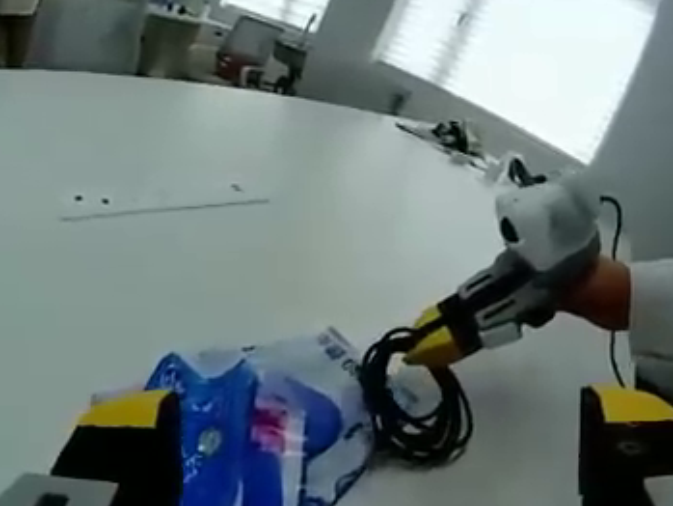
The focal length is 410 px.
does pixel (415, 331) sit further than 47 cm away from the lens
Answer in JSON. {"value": false}
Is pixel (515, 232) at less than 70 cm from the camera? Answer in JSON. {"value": true}
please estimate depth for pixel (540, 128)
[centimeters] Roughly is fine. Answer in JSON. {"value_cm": 214}
